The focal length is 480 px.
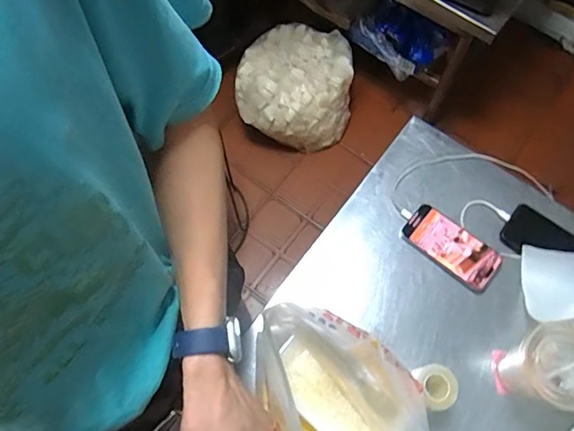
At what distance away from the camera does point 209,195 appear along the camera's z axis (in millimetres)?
419

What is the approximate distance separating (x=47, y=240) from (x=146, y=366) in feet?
0.599

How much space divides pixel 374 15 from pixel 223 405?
4.599ft

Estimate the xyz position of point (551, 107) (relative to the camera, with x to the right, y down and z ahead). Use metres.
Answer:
(0.967, -0.394, 1.722)

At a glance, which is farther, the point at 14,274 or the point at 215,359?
the point at 215,359

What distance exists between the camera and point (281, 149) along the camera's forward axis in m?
1.612

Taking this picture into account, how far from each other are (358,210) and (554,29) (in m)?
1.753

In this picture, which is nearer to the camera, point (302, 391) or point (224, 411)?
point (224, 411)

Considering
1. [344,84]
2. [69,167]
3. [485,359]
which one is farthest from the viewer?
[344,84]

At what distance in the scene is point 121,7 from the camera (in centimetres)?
30.1

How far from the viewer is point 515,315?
681 millimetres

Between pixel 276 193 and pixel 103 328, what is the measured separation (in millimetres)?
1206

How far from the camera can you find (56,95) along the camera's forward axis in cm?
26.2

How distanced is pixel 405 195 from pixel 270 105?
0.827 metres

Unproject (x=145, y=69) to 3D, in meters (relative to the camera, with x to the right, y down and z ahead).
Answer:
(-0.103, -0.107, 0.349)

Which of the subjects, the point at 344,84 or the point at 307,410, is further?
the point at 344,84

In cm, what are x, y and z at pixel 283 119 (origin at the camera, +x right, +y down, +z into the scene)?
(-1.0, -30.0, 149.0)

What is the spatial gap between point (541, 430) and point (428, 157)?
42.1 cm

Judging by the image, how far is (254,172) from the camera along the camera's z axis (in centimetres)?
155.9

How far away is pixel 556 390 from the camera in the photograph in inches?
21.59

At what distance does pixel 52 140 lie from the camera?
263mm

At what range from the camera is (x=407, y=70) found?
4.957 ft

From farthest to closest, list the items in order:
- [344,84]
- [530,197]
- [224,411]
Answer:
[344,84] → [530,197] → [224,411]
